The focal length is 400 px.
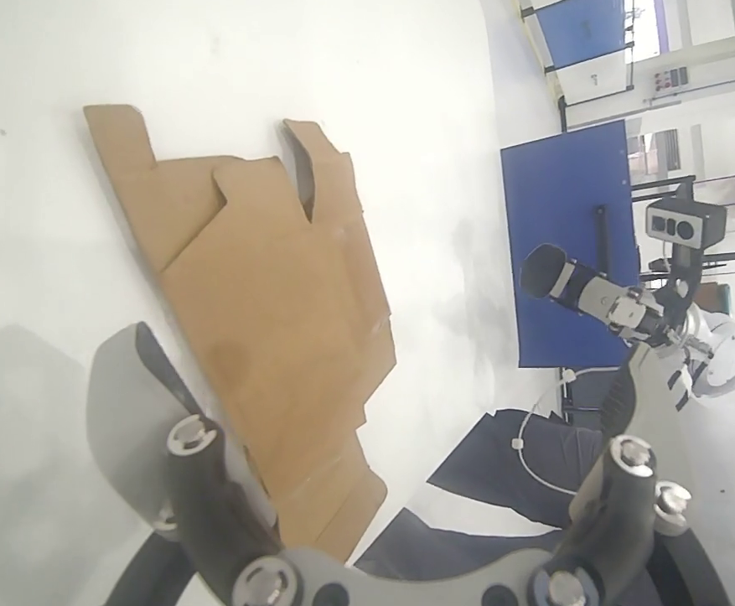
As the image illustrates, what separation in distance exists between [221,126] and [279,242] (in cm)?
5.8

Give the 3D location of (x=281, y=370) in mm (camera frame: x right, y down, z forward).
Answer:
(-43, 34, 205)

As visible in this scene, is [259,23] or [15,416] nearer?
[15,416]

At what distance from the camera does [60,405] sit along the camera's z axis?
0.443ft

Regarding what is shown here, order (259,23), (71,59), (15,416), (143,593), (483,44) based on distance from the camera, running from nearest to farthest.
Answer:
1. (143,593)
2. (15,416)
3. (71,59)
4. (259,23)
5. (483,44)

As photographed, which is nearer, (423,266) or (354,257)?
(354,257)

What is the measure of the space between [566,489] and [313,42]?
832 millimetres

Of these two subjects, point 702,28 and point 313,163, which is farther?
point 702,28

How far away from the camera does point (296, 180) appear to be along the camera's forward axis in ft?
0.78

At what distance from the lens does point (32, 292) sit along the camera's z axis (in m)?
0.13

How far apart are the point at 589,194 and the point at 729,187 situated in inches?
283.81

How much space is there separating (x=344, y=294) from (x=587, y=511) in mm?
198

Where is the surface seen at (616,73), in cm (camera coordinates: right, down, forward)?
(279.2, -261.2, 425.8)

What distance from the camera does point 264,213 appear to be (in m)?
0.20

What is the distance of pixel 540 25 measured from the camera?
3.86 m

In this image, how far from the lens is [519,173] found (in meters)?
0.64

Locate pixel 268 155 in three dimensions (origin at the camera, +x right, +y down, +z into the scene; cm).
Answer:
(-5.1, -7.7, 22.2)

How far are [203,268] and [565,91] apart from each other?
569.2 centimetres

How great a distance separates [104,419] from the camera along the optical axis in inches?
3.24

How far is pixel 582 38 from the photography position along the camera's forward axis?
12.808 ft

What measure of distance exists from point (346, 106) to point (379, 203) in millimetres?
69

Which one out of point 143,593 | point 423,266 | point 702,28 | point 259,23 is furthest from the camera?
point 702,28

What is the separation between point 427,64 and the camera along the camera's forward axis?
1.359ft
